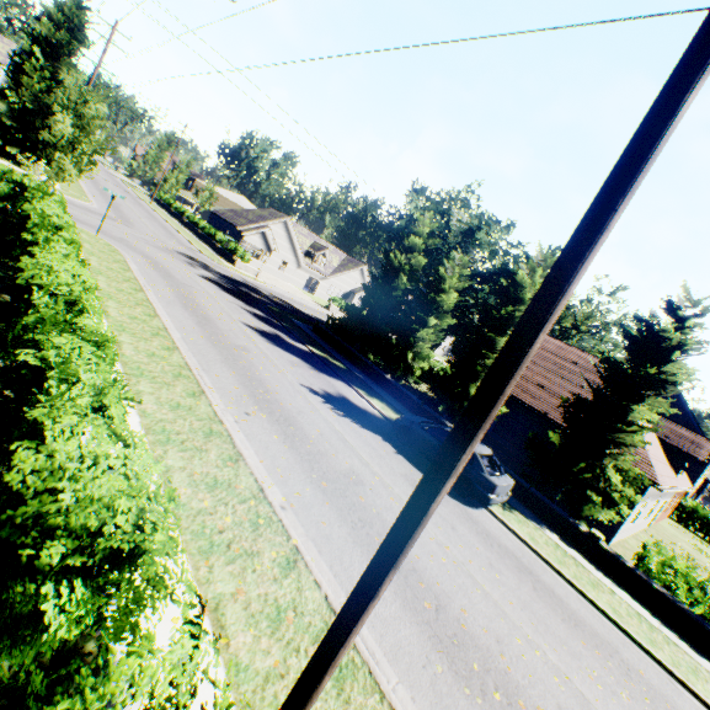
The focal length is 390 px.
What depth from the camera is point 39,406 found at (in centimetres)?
476

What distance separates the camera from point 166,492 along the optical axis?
13.5 ft

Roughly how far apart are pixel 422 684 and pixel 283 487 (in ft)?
13.9

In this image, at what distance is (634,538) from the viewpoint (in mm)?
21069

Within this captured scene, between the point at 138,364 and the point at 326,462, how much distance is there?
17.8ft

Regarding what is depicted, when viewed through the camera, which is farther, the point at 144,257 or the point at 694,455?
the point at 694,455

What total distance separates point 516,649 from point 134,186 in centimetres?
8618

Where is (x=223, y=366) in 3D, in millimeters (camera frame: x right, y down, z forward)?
(-4401, 352, 13337)

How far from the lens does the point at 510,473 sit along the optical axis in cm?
1672

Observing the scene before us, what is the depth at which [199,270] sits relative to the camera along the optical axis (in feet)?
91.2

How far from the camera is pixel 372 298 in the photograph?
26.9m

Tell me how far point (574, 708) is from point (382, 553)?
7.05 m

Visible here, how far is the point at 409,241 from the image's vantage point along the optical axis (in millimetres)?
25329

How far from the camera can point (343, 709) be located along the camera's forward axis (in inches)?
189

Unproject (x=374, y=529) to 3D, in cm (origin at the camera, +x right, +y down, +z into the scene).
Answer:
(45, 390, 889)

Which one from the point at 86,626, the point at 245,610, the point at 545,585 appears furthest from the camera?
the point at 545,585

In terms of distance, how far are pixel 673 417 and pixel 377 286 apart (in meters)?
37.1

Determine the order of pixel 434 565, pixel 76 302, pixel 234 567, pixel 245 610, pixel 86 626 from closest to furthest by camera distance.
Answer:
1. pixel 86 626
2. pixel 245 610
3. pixel 234 567
4. pixel 76 302
5. pixel 434 565

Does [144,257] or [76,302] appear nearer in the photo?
[76,302]

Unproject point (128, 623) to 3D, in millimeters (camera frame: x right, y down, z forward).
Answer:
(-2339, 2769, 4208)

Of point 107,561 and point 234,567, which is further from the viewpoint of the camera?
point 234,567

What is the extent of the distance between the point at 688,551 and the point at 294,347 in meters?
28.7

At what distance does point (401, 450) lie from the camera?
48.2ft
